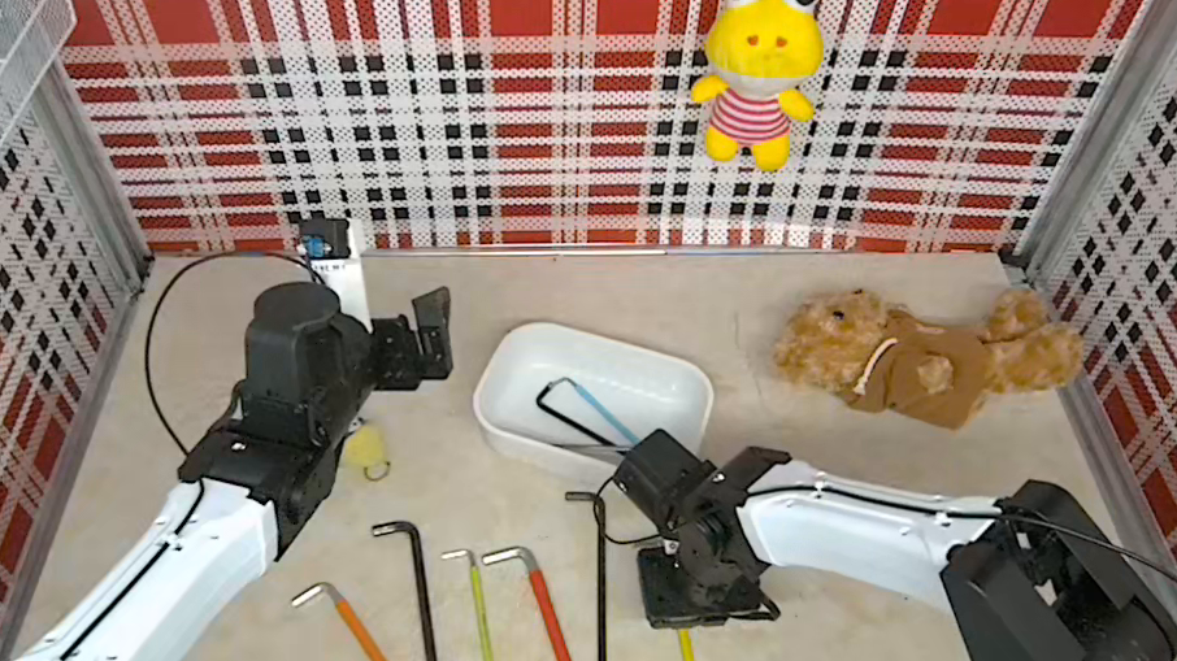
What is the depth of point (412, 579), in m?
0.949
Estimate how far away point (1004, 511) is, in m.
0.535
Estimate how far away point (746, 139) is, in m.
1.038
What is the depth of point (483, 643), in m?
0.916
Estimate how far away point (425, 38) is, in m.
1.047
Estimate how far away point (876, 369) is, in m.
1.024
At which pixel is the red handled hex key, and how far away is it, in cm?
(557, 636), 91.2 cm
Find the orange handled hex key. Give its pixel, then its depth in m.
(364, 638), 0.915 m
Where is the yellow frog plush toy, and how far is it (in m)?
(765, 38), 0.931 m
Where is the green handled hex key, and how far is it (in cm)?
(448, 553), 97.0 cm
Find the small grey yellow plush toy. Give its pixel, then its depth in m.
(367, 449), 1.026 m
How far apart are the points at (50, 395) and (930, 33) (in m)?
1.071
